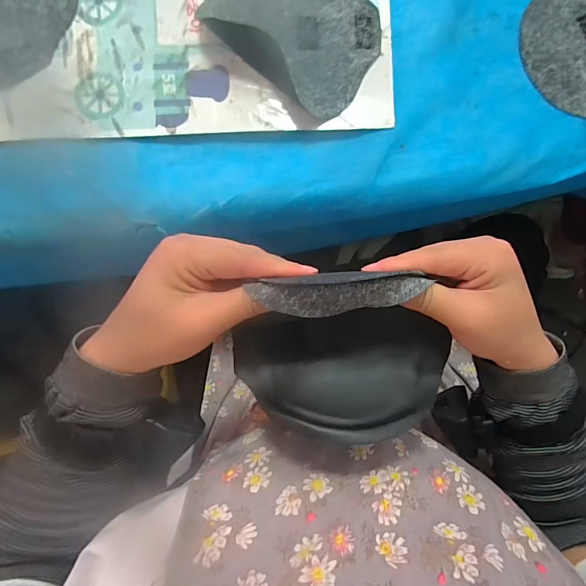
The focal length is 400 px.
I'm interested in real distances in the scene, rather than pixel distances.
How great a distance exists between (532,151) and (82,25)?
0.404 meters

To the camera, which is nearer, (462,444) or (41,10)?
(462,444)

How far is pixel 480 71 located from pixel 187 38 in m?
0.256

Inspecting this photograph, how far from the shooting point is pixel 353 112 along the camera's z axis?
33.9cm

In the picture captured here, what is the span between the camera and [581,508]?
285mm

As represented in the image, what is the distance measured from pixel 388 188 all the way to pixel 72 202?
0.266 meters

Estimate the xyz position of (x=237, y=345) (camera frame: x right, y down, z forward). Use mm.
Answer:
(-36, 37, 284)

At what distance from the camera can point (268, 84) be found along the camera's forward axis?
0.347 meters

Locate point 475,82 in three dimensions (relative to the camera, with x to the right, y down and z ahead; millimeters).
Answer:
(165, -187, 338)

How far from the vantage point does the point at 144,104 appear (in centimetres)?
35.7

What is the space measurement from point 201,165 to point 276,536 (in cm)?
28.5

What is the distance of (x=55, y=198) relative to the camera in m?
0.361

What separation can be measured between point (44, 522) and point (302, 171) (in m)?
0.319

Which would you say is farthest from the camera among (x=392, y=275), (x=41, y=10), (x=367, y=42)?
(x=41, y=10)

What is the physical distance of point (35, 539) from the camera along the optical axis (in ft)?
0.968

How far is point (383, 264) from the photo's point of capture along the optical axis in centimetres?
24.6

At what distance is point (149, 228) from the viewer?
1.170 feet

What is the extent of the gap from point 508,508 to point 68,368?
0.299 metres

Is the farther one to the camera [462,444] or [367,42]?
[367,42]

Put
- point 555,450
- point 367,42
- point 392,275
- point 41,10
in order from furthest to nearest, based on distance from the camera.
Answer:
point 41,10 → point 367,42 → point 555,450 → point 392,275

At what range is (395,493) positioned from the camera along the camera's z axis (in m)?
0.235

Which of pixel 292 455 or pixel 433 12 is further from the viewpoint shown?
pixel 433 12

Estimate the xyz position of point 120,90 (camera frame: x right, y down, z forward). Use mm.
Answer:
(-140, -170, 359)
